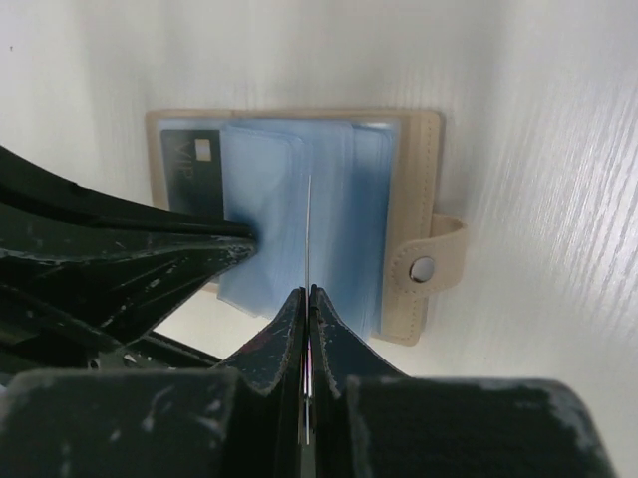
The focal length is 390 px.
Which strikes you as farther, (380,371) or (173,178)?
(173,178)

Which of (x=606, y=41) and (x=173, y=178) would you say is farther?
(x=173, y=178)

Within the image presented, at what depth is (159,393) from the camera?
0.03m

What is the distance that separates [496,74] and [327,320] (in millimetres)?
109

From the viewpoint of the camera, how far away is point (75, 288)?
15.7cm

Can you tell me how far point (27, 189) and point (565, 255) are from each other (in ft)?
0.66

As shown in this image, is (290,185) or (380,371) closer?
(380,371)

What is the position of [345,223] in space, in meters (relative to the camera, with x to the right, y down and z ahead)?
(0.012, -0.008, 0.171)

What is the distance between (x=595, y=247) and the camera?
14.2 centimetres

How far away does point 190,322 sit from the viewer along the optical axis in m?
0.25

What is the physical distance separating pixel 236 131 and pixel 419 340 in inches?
5.13

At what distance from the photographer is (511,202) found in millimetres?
150

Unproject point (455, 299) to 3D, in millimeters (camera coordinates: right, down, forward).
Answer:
(60, 25, 171)

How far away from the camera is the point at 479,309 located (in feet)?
0.55

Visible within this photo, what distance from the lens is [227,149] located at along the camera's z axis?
0.19m

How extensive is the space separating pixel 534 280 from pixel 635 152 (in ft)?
0.18

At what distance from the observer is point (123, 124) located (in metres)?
0.23
